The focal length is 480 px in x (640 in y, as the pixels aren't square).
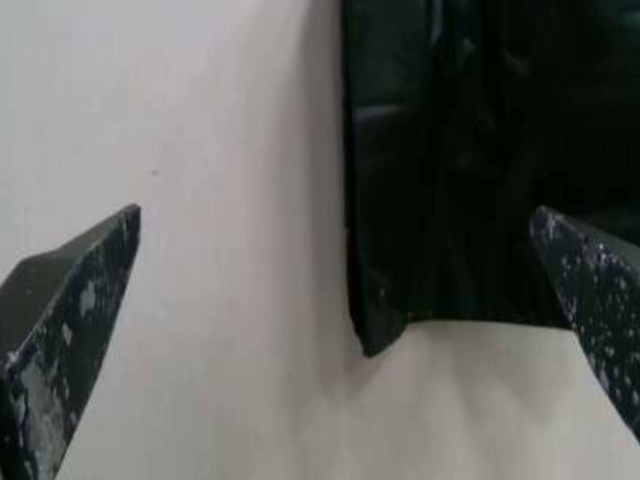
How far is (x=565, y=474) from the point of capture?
1.728 feet

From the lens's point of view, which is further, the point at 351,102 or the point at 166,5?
the point at 166,5

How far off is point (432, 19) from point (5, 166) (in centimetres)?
42.6

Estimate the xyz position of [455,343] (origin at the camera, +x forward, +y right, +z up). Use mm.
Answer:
(504, 138, -80)

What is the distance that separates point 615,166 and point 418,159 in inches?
6.13

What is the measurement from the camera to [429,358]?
0.503m

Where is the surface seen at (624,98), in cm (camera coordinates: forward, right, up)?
(38.8, 24.3, 8.5)

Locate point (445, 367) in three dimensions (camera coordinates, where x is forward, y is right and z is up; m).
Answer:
(0.505, 0.129, -0.098)

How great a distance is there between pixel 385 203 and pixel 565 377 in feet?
0.865

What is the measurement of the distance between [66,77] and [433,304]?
1.316 feet

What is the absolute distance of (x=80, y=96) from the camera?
452 millimetres

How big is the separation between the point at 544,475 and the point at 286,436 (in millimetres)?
276

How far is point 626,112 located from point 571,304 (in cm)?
34.3

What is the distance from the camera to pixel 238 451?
0.501 m

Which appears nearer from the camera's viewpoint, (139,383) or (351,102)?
(351,102)

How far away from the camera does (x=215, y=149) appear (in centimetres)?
46.5

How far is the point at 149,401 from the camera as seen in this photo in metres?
0.488

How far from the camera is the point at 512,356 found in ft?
1.672

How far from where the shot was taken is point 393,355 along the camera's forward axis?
50.1cm

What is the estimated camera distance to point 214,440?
0.498 m

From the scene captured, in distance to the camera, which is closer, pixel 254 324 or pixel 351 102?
pixel 351 102
